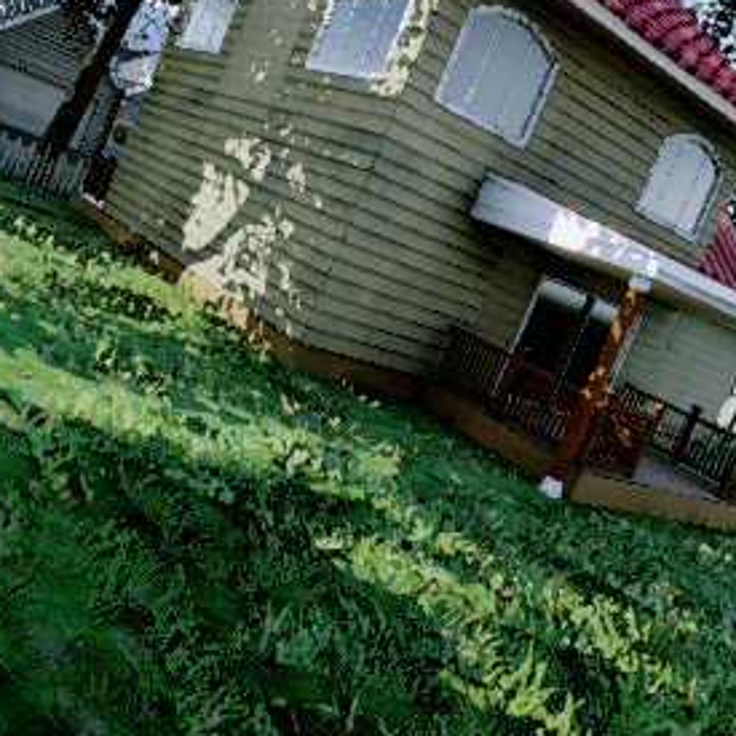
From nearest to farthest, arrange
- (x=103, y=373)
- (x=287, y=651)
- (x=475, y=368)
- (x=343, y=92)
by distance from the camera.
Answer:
(x=287, y=651) → (x=103, y=373) → (x=343, y=92) → (x=475, y=368)

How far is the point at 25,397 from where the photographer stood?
644 cm

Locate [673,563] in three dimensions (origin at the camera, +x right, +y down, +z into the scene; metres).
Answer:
(3.20, 1.99, 10.08)

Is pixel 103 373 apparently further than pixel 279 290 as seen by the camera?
No

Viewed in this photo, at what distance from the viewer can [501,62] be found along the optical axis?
11956 mm

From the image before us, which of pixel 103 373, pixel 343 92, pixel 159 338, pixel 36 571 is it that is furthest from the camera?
pixel 343 92

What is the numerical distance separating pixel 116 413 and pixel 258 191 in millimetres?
6974

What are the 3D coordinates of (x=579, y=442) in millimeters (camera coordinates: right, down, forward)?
(2487, 810, 10987)

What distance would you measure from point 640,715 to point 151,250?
38.7ft

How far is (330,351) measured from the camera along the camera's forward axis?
12040 mm

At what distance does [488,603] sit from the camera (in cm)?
655

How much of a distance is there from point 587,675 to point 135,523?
115 inches

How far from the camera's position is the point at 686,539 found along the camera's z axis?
434 inches

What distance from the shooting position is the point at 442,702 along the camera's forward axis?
4.83 meters

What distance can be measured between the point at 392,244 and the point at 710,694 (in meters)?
6.78

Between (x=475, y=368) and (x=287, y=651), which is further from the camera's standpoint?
(x=475, y=368)

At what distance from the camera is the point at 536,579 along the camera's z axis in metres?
7.45

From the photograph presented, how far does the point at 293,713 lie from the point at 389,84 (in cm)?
895

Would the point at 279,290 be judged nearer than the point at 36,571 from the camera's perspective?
No

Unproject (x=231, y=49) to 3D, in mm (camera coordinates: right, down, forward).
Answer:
(-2473, -5782, 14637)

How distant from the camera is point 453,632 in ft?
18.1

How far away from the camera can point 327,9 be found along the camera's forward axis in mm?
12668

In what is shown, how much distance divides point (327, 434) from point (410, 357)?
13.1ft
